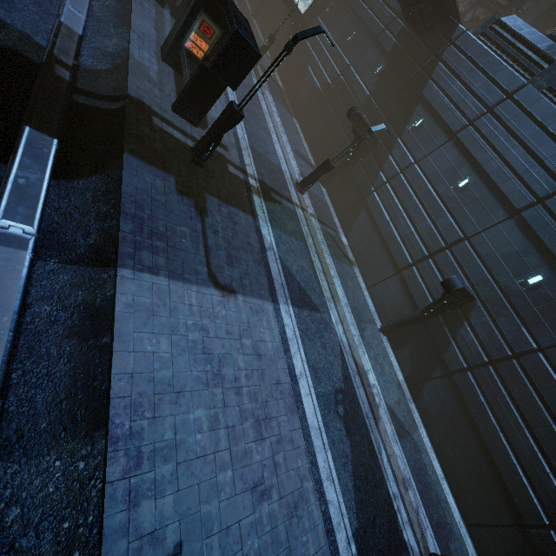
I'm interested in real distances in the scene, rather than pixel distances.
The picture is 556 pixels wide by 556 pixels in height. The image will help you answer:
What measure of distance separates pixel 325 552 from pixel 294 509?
128 centimetres

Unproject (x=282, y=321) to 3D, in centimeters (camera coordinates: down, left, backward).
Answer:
(151, -16, -959)

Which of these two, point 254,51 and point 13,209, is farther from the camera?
point 254,51

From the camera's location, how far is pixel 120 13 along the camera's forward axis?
12422 millimetres

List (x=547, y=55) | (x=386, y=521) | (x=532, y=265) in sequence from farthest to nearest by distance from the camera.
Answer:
(x=547, y=55) → (x=532, y=265) → (x=386, y=521)

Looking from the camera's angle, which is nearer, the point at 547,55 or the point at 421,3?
the point at 547,55

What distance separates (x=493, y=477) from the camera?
12.1 meters

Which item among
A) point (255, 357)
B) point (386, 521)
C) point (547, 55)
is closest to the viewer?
point (255, 357)

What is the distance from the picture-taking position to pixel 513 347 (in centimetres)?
1243

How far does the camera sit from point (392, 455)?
1064 cm

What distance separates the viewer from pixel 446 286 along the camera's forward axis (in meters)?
11.5

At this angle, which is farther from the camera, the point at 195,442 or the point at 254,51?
the point at 254,51

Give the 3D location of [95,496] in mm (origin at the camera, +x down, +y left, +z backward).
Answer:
(3371, 2821, -4289)

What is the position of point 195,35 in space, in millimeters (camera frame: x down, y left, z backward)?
(-10229, 3458, -11711)

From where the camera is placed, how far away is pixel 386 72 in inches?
808

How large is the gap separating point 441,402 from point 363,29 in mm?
28250

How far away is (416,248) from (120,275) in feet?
50.5

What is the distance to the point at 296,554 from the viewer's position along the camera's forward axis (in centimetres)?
601

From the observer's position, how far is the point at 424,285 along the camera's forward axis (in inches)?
612

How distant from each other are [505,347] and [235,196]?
13.7 meters

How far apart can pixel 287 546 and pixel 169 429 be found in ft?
12.2

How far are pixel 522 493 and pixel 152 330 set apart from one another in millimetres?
15695

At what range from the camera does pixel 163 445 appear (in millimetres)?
5129
